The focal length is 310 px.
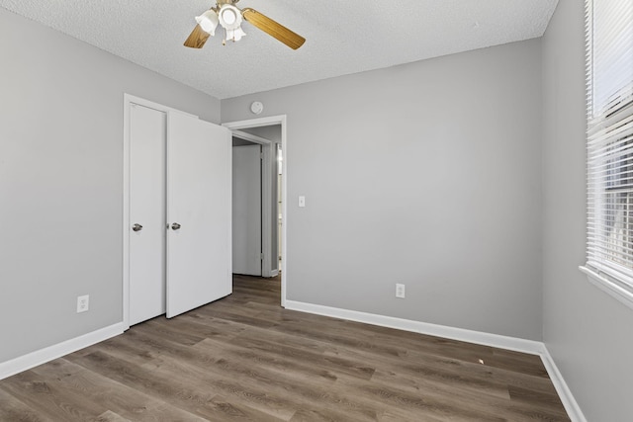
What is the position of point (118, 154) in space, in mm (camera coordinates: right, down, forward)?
(-1784, -507, 2777)

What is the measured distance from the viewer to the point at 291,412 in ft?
5.69

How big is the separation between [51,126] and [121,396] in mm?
1996

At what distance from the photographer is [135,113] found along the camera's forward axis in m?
2.93

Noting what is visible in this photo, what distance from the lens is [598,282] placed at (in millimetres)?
1363

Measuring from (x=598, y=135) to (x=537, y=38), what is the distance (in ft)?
4.73

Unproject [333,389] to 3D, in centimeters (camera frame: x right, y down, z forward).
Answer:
(11, 113, 195)

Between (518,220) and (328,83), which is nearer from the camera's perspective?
(518,220)

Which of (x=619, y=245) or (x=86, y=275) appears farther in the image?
(x=86, y=275)

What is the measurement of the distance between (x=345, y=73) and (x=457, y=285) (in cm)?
228

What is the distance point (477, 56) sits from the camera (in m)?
2.60

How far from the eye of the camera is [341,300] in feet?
10.5

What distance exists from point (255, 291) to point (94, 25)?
321 centimetres

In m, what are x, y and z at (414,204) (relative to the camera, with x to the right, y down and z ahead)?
(0.91, -0.06, 2.85)

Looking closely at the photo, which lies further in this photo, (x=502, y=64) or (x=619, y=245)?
(x=502, y=64)

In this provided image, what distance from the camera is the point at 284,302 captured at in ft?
11.4

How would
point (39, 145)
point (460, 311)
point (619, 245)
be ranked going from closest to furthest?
1. point (619, 245)
2. point (39, 145)
3. point (460, 311)

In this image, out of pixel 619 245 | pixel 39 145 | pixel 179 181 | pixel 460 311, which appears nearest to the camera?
pixel 619 245

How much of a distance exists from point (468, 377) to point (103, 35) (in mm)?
3705

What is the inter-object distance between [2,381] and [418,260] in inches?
125

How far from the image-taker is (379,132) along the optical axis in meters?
3.00

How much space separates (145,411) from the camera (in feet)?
5.72

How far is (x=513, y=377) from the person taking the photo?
2.08 meters
